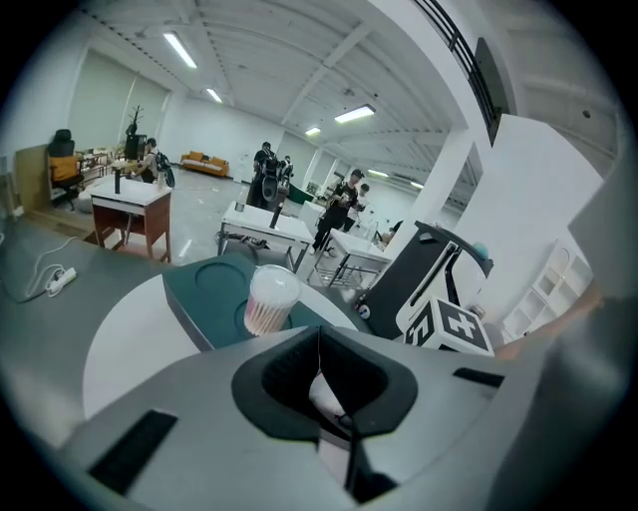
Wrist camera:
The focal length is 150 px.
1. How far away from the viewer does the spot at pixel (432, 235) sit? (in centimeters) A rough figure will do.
I'd say 102 cm.
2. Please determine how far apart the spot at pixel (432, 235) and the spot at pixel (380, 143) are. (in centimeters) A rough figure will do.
They're about 356 cm apart.
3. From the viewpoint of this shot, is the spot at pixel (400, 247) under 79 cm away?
No
